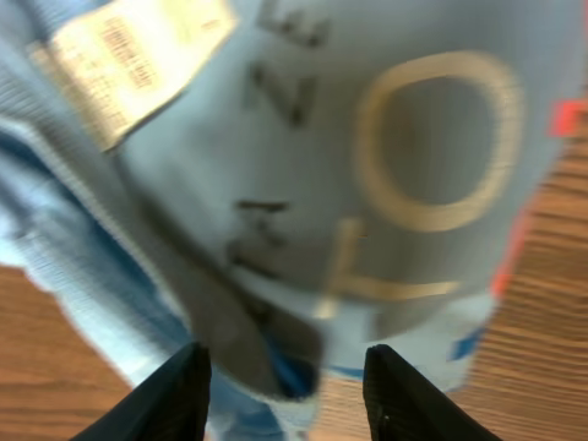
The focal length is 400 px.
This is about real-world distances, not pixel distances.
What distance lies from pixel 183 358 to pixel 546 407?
16.9 cm

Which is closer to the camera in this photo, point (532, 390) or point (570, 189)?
point (570, 189)

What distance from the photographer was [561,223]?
14.8 centimetres

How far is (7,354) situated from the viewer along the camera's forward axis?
0.22 m

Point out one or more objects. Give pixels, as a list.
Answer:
- shirt (301, 184)
- yellowish barcode label (130, 55)

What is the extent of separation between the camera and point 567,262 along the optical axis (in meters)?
0.15

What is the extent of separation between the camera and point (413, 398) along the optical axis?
66mm

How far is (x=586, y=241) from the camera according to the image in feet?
0.49

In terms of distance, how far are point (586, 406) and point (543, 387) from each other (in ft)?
0.06

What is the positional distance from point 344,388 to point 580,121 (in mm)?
145

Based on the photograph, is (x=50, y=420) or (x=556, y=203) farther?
(x=50, y=420)

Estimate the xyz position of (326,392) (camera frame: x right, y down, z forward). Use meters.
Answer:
(0.015, 0.082, 0.190)

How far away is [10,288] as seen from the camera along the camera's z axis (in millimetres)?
203

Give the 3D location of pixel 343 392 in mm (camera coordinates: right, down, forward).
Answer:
(23, 81, 188)

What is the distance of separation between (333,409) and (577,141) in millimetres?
152

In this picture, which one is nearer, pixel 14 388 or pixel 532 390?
pixel 532 390

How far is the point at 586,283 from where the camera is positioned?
0.15m

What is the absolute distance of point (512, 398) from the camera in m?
0.17
